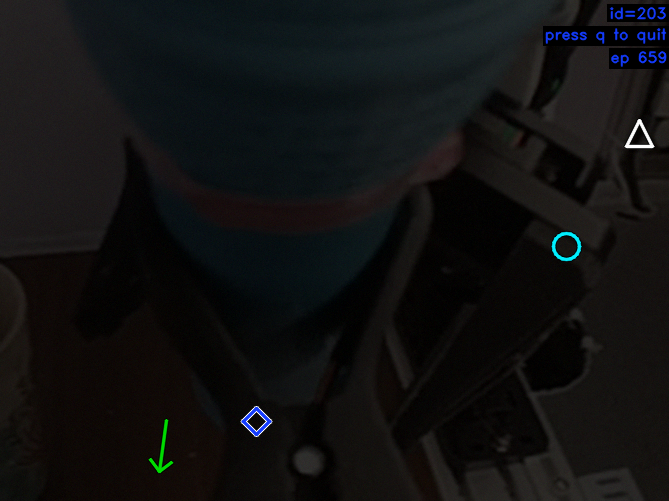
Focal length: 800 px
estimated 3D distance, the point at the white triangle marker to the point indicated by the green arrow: 21.0 inches
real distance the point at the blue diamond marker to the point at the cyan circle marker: 3.9 inches
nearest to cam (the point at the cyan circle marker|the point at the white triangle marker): the point at the cyan circle marker
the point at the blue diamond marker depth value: 4.1 inches
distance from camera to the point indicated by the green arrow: 18.0 inches
